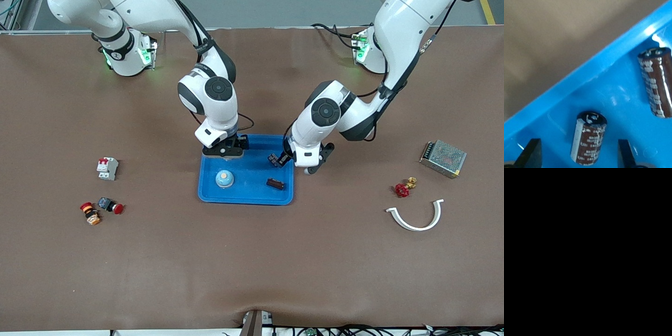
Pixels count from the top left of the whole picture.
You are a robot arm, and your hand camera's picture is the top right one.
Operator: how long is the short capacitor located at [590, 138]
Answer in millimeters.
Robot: 54
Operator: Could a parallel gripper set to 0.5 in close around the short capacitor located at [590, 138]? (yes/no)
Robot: No
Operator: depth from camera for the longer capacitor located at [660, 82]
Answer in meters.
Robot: 0.191
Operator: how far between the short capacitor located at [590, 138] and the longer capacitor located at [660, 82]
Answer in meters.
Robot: 0.083
